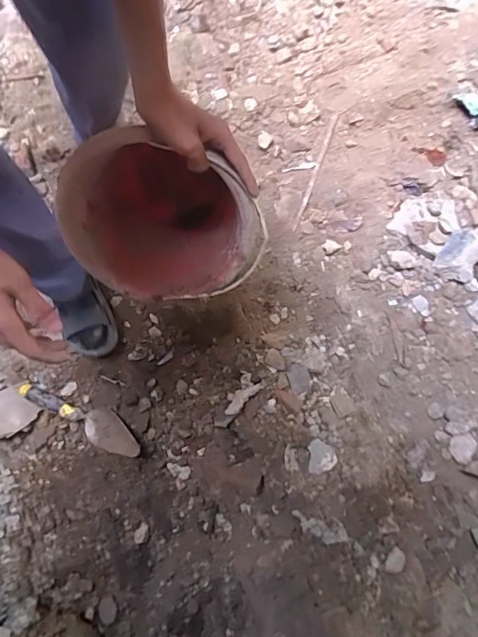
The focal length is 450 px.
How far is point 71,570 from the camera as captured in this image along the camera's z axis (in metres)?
0.842

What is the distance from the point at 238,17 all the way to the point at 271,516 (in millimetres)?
1216

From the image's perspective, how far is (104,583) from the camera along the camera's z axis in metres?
0.855

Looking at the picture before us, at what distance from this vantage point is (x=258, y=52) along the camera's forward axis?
3.810 feet

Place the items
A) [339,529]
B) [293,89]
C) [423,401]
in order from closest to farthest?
[339,529] < [423,401] < [293,89]

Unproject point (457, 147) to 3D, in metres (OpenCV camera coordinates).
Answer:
(0.489, -0.383, 1.020)

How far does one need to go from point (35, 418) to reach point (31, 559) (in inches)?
9.84

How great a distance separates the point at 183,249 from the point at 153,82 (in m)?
0.255

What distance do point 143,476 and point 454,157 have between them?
96.6 centimetres

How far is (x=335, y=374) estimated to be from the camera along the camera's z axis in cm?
91.3

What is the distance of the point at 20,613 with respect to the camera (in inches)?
30.01

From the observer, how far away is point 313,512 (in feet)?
2.702

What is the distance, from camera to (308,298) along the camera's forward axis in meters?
0.995

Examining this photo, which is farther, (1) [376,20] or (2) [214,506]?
(1) [376,20]

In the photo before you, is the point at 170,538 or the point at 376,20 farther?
the point at 376,20

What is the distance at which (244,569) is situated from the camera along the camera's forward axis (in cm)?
84.8

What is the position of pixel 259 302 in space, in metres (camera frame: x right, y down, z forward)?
(0.043, -0.035, 0.983)

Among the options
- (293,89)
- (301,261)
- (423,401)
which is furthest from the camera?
(293,89)

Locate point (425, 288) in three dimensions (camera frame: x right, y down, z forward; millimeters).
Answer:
(384, -62, 947)

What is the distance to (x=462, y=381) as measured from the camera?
0.931 meters

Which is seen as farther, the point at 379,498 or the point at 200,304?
the point at 200,304

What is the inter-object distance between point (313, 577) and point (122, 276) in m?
0.600

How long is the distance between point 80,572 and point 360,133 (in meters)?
1.120
